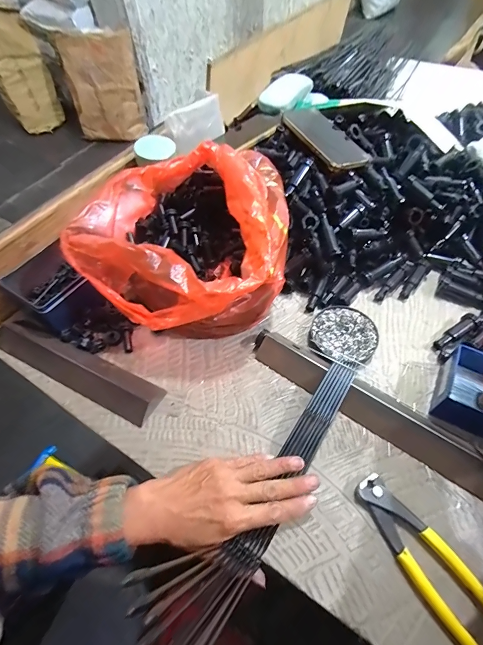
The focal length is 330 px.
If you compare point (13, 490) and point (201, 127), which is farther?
point (201, 127)

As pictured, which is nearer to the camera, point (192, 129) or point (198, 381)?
point (198, 381)

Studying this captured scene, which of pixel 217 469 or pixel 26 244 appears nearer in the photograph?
pixel 217 469

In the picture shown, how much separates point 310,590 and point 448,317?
37.4 centimetres

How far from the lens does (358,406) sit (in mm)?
364

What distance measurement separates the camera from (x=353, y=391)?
0.367m

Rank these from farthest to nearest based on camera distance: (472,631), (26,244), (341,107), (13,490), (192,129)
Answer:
1. (341,107)
2. (192,129)
3. (26,244)
4. (13,490)
5. (472,631)

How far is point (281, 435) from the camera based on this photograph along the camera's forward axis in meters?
0.367

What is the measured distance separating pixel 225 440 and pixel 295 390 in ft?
0.331

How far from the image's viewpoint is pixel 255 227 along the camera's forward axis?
1.244ft

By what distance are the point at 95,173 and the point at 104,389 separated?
0.335 m

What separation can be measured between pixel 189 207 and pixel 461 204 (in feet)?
1.344

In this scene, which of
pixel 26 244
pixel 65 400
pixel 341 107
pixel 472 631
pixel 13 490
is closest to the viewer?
pixel 472 631

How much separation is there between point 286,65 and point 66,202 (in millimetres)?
672

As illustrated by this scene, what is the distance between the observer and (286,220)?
43.6 cm

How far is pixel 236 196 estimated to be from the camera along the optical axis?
1.371 feet

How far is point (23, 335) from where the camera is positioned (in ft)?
1.386

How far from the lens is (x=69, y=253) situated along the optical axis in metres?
0.386

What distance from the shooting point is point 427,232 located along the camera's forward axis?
50.1 cm

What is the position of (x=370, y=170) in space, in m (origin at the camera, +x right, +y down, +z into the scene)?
(0.201, -0.236, 0.517)

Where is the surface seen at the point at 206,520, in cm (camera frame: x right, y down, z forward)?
(-3.1, 17.7, 29.4)

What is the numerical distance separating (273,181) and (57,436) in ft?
4.439

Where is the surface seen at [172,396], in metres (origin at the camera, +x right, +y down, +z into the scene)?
(-0.083, 0.090, 0.397)
